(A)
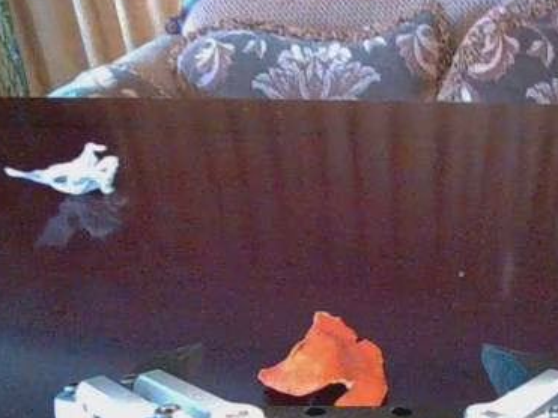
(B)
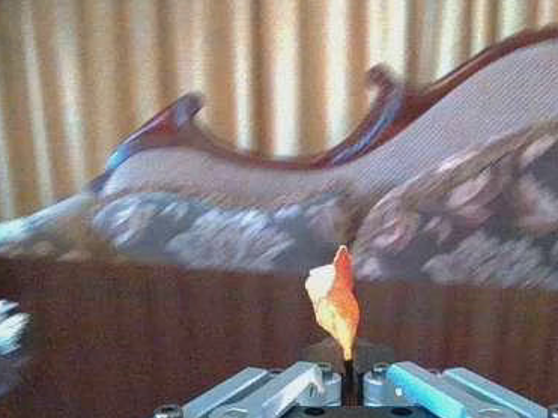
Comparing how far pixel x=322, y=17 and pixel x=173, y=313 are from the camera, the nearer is pixel x=173, y=313.
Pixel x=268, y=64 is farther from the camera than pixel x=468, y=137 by 67.1 cm.
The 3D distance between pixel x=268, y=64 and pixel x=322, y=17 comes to 25.9 cm.
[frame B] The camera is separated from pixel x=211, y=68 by 224.0 cm.
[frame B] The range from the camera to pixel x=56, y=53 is 236.7 cm.
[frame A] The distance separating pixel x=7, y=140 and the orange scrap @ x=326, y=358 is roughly 40.4 cm.
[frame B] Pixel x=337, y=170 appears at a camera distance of 166.9 cm.
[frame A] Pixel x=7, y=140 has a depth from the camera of 51.6 cm.
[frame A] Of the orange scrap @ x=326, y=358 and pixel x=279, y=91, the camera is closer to the orange scrap @ x=326, y=358.
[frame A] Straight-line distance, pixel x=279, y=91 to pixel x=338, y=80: 15.4 cm.
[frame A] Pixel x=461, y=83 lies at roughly 130.9 cm from the camera.
